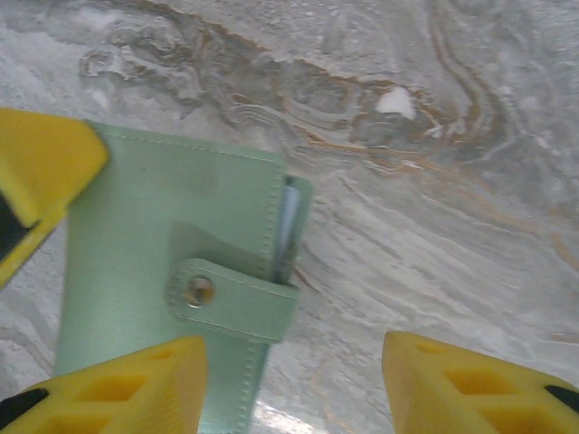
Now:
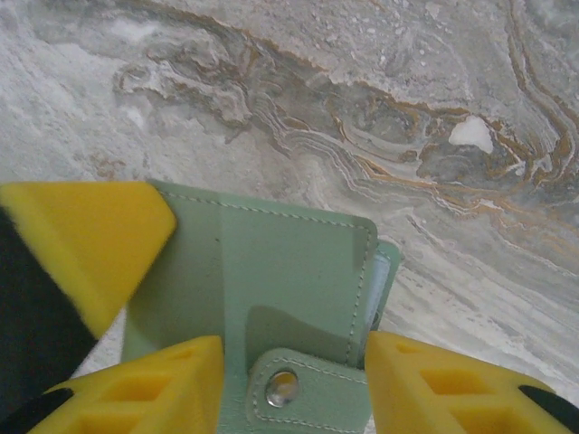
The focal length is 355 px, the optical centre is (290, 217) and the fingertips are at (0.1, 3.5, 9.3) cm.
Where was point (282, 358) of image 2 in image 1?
[198, 266]
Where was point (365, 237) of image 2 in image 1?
[274, 169]
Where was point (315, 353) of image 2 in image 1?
[228, 265]
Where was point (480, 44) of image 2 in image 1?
[404, 23]
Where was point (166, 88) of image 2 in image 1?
[128, 70]
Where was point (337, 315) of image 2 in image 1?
[250, 235]
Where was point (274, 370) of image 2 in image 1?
[190, 275]
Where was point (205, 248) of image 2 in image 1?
[134, 177]
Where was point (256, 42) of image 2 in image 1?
[208, 26]
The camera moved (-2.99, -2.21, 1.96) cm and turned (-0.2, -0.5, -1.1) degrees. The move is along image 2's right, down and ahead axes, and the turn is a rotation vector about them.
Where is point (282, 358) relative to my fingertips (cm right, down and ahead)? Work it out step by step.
In image 1: (198, 266)
Lens distortion: small
Without the rotation = (198, 266) rotated by (0.2, 0.5, 1.1) degrees = (200, 263)
Disparity in y = 263 - 358 = -95 px
Pixels from centre = 263 - 217 = 46 px
Depth = (focal length × move down - pixels from centre × move ahead) / disparity = (355 × (-2.21) - 46 × 1.96) / (-95) = (-784.55 - 90.16) / (-95) = -874.71 / (-95) = 9.2 cm
Right of the camera = (x - centre x) × depth / focal length = (282 - 290) × 9.2 / 355 = -0.2 cm
Down from the camera = (y - centre y) × depth / focal length = (358 - 217) × 9.2 / 355 = 3.7 cm
Offset = (right, down, depth) - fingertips = (-0.2, 3.7, 9.2) - (0.1, 3.5, 9.3) = (-0.3, 0.2, -0.1) cm
Is that point where the fingertips would close? yes
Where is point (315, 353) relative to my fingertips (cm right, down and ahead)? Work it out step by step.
In image 1: (228, 265)
Lens distortion: small
Without the rotation = (228, 265) rotated by (0.2, 0.5, 1.1) degrees = (230, 263)
Disparity in y = 263 - 353 = -90 px
Pixels from centre = 263 - 217 = 46 px
Depth = (focal length × move down - pixels from centre × move ahead) / disparity = (355 × (-2.21) - 46 × 1.96) / (-90) = (-784.55 - 90.16) / (-90) = -874.71 / (-90) = 9.7 cm
Right of the camera = (x - centre x) × depth / focal length = (315 - 290) × 9.7 / 355 = 0.7 cm
Down from the camera = (y - centre y) × depth / focal length = (353 - 217) × 9.7 / 355 = 3.7 cm
Offset = (right, down, depth) - fingertips = (0.7, 3.7, 9.7) - (0.1, 3.5, 9.3) = (0.6, 0.2, 0.4) cm
Is that point where the fingertips would close? yes
